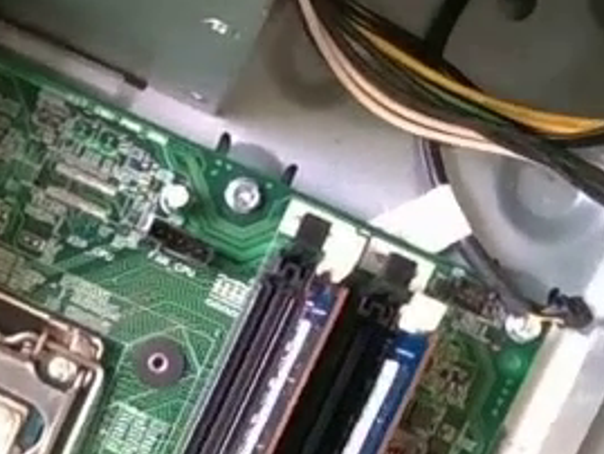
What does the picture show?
It shows the inside of a computer case, with a green motherboard, memory modules in their slots, part of a CPU socket and a bundle of cables.
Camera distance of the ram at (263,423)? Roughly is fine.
0.18 m
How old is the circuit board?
Can't tell from the photo.
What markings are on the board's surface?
It has thin circuit trace lines and small white printed labels.
